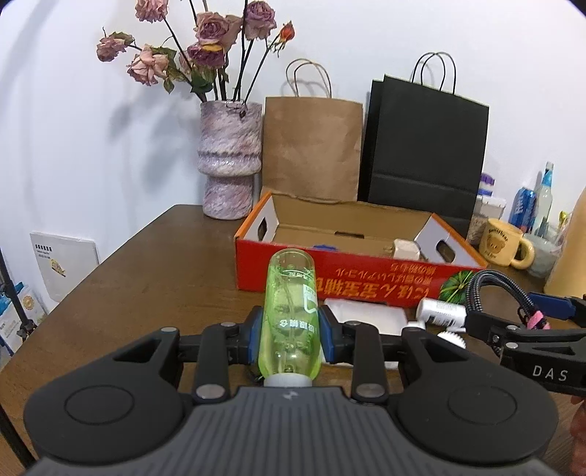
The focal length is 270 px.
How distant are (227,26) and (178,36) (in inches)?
11.32

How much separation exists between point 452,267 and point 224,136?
1.424ft

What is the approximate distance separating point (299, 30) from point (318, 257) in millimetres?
527

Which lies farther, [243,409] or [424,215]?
[424,215]

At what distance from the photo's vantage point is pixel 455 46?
0.451 meters

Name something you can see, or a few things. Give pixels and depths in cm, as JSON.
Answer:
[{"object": "worktop", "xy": [146, 278], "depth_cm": 33.8}, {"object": "green bottle", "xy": [291, 311], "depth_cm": 13.4}]

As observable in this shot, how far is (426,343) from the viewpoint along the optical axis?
0.281 ft

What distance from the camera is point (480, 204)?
510 mm

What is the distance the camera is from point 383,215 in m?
0.509

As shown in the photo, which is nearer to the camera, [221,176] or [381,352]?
[381,352]

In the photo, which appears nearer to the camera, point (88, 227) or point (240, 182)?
point (240, 182)

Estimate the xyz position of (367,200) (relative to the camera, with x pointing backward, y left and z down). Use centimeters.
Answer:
(-52.1, -15.0, -8.8)

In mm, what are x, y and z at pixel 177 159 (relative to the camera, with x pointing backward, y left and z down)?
(-617, 285, -213)

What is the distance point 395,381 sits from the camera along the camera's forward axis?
0.709ft

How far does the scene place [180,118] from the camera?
575 millimetres

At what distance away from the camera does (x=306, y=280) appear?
15.2cm

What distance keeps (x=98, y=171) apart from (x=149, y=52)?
46.2 centimetres

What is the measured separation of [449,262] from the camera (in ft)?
1.274
